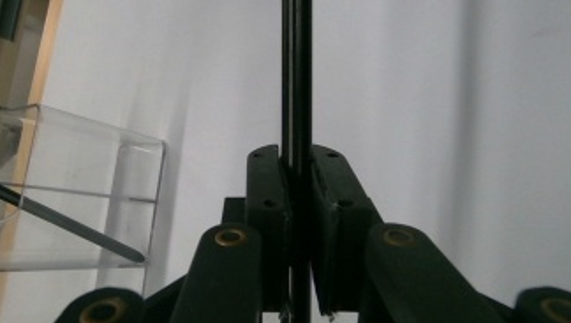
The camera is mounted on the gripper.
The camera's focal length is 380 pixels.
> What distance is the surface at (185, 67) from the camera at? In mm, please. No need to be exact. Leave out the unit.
263
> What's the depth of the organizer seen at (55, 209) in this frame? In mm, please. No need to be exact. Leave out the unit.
194
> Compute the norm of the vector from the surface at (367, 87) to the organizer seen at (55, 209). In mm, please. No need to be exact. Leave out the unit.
172
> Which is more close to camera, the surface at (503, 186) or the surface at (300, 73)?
surface at (300, 73)
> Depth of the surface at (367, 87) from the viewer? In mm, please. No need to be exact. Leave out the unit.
184
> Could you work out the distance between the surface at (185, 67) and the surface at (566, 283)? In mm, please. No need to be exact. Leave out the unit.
232
